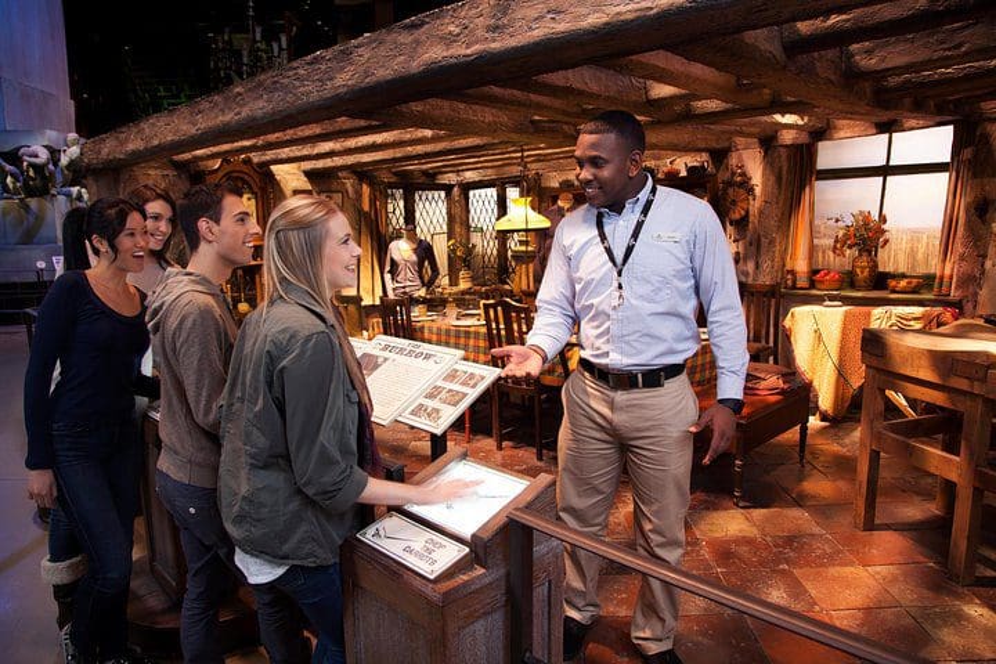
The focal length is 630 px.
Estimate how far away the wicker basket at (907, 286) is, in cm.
611.7
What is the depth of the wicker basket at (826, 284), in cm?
656.2
